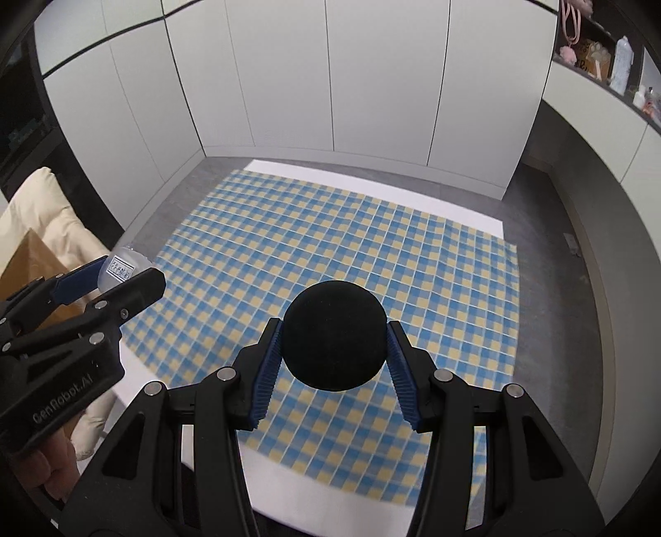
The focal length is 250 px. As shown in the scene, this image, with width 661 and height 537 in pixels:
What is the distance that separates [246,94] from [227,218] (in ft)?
3.331

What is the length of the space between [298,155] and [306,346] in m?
1.341

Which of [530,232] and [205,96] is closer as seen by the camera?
[530,232]

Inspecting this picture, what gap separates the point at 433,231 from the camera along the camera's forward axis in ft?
1.274

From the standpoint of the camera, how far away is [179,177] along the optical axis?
51.26 inches

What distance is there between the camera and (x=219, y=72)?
947 mm

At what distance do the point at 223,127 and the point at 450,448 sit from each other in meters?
1.598

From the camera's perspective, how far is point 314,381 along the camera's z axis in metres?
0.109

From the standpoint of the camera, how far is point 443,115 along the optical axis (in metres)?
0.876

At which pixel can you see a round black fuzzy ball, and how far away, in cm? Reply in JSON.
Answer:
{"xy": [335, 335], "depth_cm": 11.2}

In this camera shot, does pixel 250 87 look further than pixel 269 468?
Yes

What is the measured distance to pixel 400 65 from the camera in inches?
29.94

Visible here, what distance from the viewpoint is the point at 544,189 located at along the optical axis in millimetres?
1161

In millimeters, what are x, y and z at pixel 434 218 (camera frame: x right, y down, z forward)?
(175, -72, 405)

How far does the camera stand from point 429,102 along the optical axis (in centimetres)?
85.6

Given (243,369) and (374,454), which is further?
(374,454)

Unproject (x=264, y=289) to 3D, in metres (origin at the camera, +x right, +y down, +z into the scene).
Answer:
(-0.092, 0.040, 0.343)

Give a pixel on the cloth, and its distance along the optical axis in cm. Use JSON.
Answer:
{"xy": [351, 248], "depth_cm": 37.7}

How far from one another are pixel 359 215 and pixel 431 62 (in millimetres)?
824
